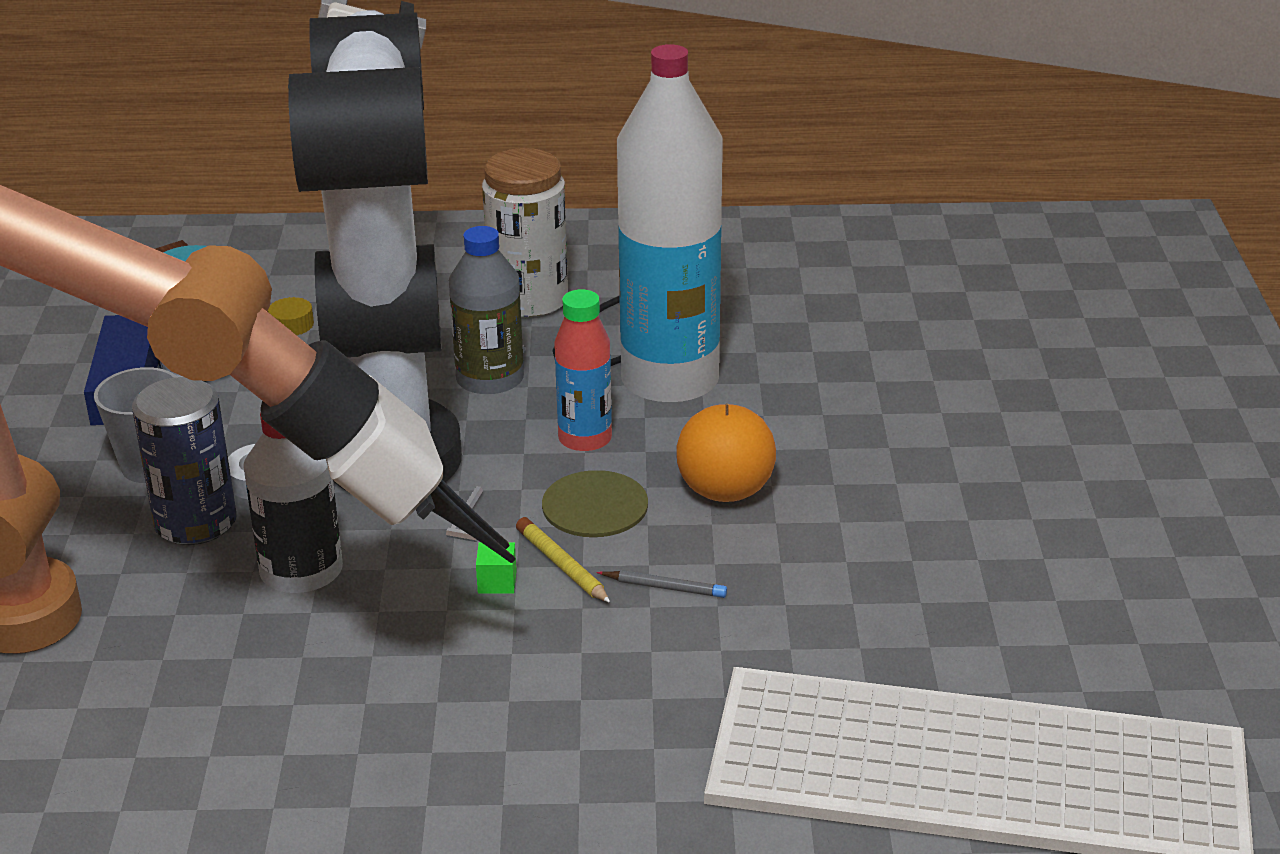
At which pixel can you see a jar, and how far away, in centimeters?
(530, 224), 180.9 centimeters

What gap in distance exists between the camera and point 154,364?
1.793 metres

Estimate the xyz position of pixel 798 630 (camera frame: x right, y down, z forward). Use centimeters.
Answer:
(11.9, 15.3, 149.5)

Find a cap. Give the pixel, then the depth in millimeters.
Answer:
(293, 314), 1847 millimeters

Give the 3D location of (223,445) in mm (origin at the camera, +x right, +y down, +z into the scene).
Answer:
(-327, 15, 1566)

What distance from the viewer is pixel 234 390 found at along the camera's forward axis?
5.822 ft

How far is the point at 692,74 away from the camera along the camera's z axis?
4.094 metres

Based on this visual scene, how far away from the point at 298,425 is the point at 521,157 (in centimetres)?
58.2

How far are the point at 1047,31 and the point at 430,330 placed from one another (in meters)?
2.807

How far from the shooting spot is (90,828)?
4.374 feet

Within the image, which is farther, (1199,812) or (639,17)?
(639,17)

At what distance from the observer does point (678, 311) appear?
5.578 feet

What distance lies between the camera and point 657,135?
162.0 cm

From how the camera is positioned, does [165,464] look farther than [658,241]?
No

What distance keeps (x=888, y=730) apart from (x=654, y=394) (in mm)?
469

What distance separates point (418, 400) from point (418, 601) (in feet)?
0.596

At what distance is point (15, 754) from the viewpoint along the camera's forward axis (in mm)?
1393

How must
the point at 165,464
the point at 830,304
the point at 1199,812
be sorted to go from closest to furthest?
the point at 1199,812 < the point at 165,464 < the point at 830,304

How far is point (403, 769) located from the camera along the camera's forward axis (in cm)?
137.7
